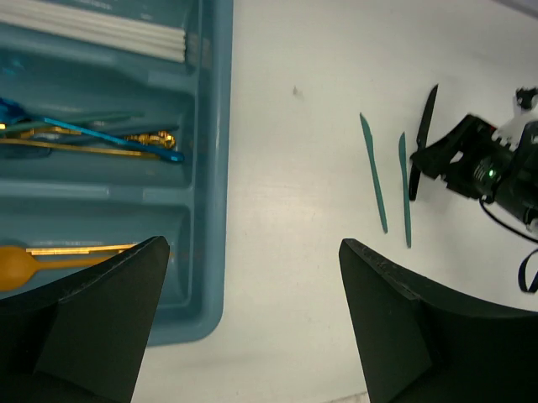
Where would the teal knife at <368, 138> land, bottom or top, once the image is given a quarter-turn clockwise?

bottom

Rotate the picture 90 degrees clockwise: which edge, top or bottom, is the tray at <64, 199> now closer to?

top

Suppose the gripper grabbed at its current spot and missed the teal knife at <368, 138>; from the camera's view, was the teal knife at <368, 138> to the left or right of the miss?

right

